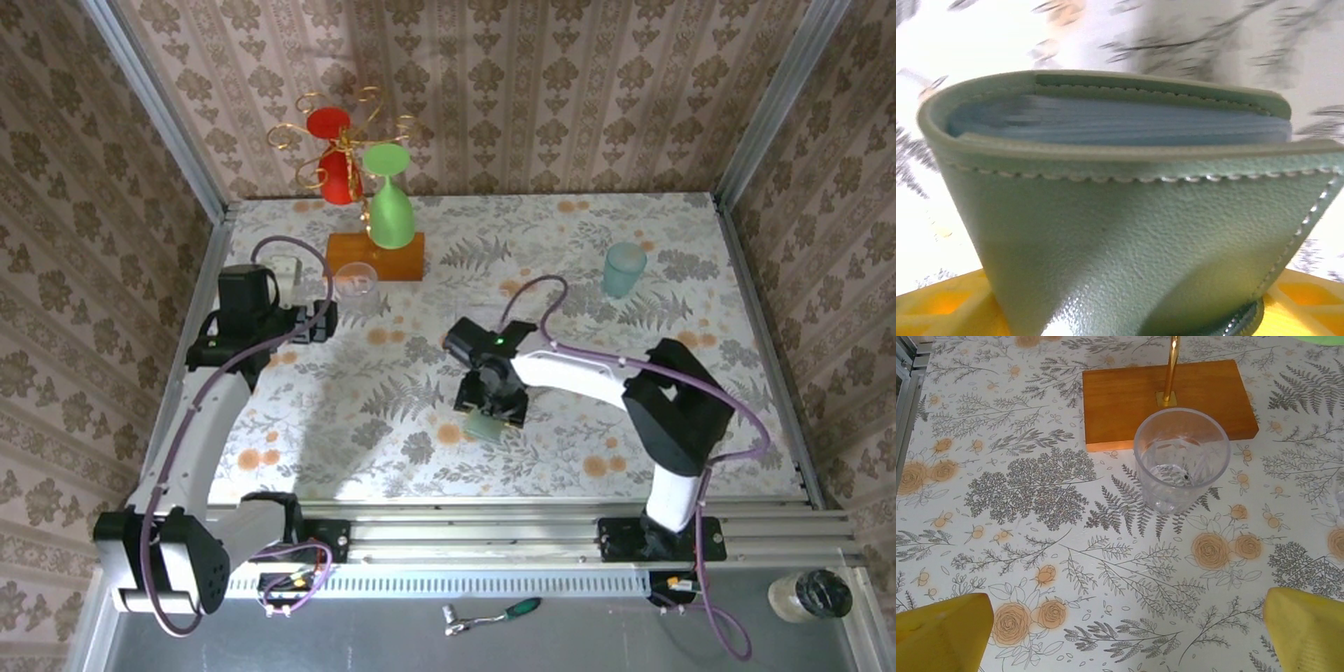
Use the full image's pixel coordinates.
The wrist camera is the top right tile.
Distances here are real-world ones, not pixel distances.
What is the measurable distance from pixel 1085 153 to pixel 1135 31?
0.197 feet

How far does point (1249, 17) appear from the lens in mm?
80

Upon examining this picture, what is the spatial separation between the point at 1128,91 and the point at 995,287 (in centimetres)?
5.6

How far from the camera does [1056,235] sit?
48mm

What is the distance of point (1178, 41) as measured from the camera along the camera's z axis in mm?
85

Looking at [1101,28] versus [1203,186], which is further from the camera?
[1101,28]

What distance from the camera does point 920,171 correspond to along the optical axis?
0.122 m

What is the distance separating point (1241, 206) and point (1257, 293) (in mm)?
29

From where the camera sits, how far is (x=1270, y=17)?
0.080 metres

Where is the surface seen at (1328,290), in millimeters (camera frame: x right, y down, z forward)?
(50, 30, 66)

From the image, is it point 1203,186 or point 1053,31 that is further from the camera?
point 1053,31

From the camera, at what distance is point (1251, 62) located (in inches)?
3.37

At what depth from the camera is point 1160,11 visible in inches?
3.25

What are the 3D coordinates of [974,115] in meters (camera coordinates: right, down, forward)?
(-0.033, -0.012, 0.061)

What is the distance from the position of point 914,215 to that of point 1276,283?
0.158 metres

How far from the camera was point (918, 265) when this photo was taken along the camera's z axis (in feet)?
0.499

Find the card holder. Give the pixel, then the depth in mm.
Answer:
[1127,238], 49 mm

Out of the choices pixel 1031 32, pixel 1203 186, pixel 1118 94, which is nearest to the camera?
pixel 1203 186
